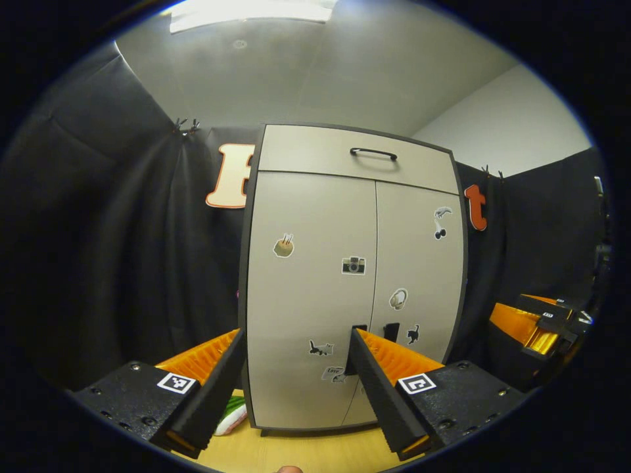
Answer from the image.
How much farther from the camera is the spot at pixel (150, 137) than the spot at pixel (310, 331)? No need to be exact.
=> How much farther the spot at pixel (150, 137) is than the spot at pixel (310, 331) from the camera: 110 millimeters.
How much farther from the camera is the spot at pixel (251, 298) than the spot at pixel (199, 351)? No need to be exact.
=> How much farther the spot at pixel (251, 298) is than the spot at pixel (199, 351) from the camera: 297 millimeters.
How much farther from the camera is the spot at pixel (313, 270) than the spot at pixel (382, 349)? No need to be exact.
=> How much farther the spot at pixel (313, 270) is than the spot at pixel (382, 349) from the camera: 302 millimeters.
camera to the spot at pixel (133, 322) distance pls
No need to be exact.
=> The spot at pixel (133, 322) is at a depth of 421 millimeters.
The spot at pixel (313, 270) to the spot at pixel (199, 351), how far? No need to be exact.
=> The vector from the spot at pixel (313, 270) to the spot at pixel (199, 351) has a length of 327 millimeters.
